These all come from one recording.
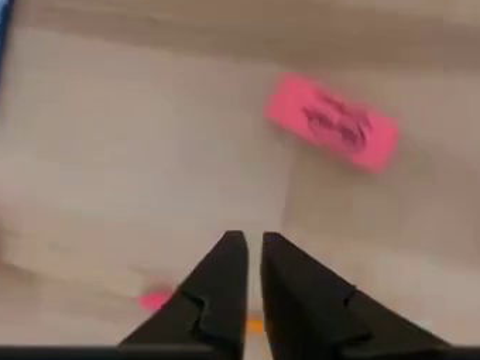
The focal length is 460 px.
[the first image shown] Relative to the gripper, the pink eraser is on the right.
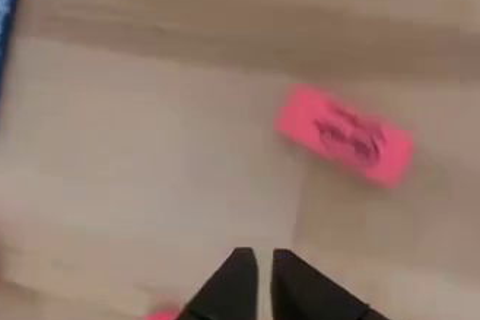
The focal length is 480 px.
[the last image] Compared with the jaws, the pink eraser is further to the right in the image.
